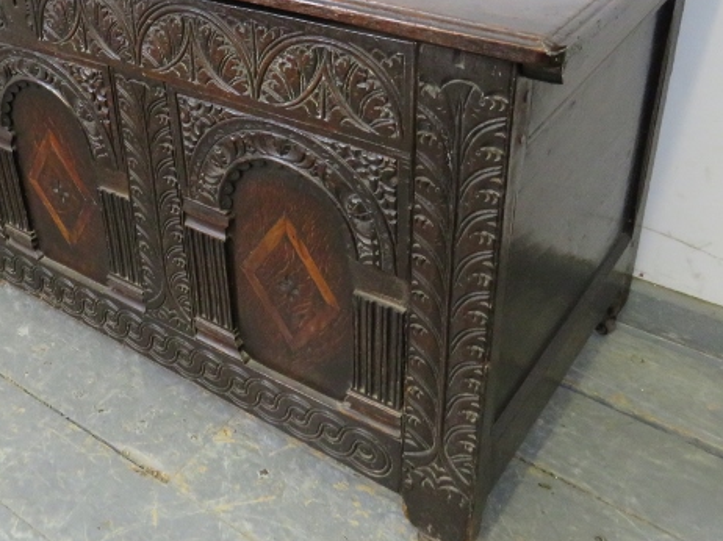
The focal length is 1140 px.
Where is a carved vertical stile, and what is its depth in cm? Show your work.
Location: (451, 280)
Opposite edges: (437, 538), (465, 55)
Size in pixels = √((465 − 437)² + (538 − 55)²) = 484 px
Physical size ≈ 60.2 cm
Distance = focal length × physical size / size in pixels = 1140 × 60.2 / 484 = 141.8 cm
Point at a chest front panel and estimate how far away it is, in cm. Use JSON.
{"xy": [183, 179], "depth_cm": 166.9}
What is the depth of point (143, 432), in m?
1.886
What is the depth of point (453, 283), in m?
1.422
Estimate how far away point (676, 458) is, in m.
1.765
